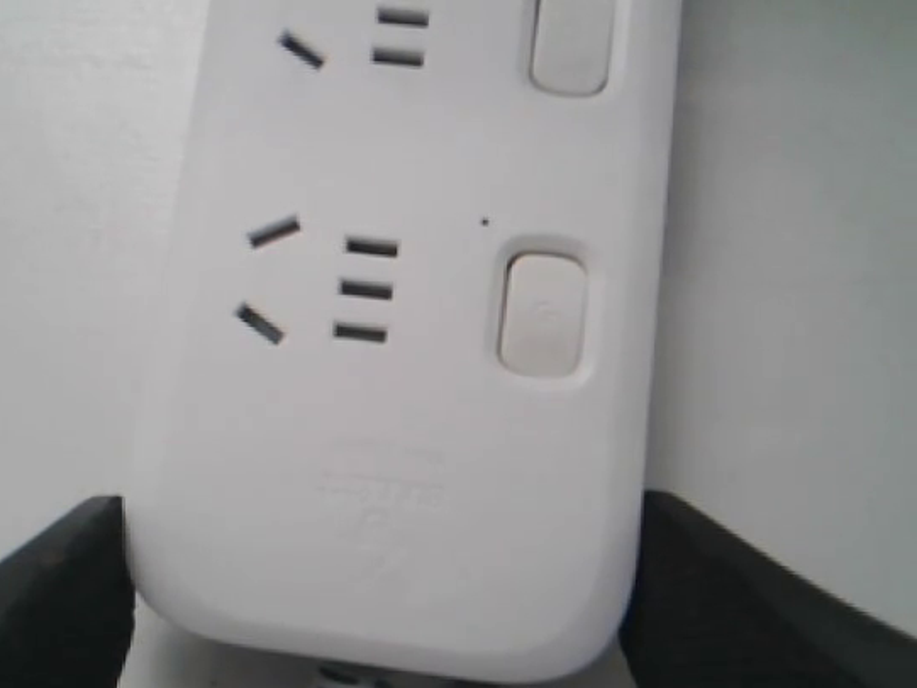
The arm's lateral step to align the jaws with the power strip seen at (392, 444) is 0.1 centimetres right.
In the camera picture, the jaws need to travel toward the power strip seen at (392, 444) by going up.
